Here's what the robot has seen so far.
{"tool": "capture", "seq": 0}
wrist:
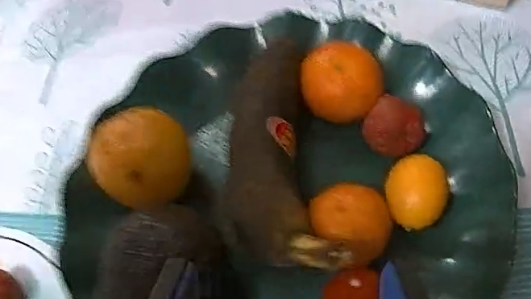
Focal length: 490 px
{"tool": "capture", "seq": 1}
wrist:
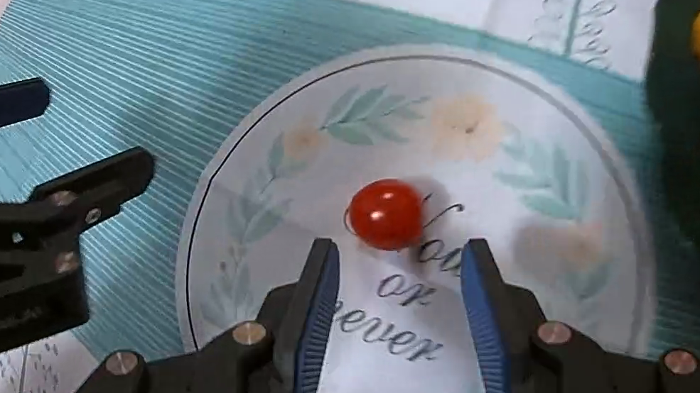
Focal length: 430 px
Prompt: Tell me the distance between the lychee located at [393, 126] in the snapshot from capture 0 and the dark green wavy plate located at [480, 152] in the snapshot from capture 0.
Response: 47 mm.

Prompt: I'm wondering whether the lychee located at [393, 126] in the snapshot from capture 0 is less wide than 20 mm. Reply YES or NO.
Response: NO.

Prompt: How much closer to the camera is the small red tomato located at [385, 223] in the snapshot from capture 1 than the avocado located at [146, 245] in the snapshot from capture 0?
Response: 51 mm.

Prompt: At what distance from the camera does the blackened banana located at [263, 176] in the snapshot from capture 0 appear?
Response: 226 mm.

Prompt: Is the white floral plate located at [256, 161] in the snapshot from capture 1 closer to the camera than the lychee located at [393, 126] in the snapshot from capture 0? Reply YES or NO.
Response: YES.

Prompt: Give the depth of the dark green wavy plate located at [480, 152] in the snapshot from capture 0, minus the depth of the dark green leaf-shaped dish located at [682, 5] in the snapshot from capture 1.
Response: 82 mm.

